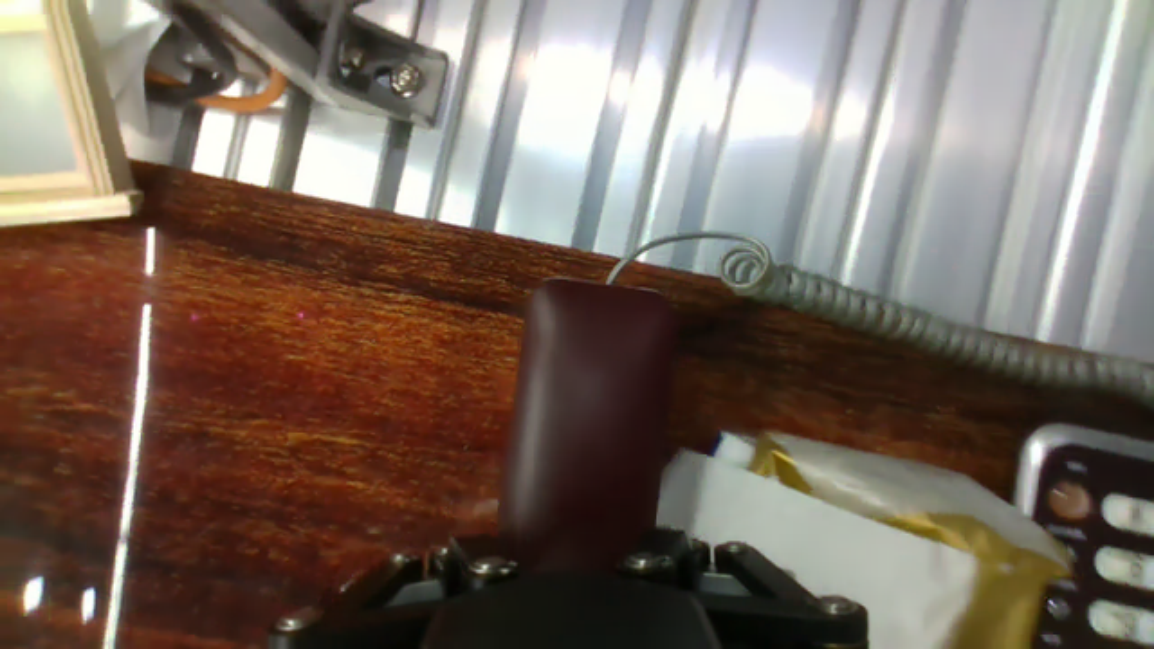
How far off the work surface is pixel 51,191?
2.4 cm
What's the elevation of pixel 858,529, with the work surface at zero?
8.2 cm
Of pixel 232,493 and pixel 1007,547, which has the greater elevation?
pixel 1007,547
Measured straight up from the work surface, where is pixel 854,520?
8.1 cm
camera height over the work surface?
31.7 cm
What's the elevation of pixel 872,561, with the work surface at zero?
8.5 cm
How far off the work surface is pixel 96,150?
2.6 cm
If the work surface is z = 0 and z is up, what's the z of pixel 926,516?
8.3 cm
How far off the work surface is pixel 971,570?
9.1 cm
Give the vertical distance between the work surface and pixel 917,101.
0.0 cm
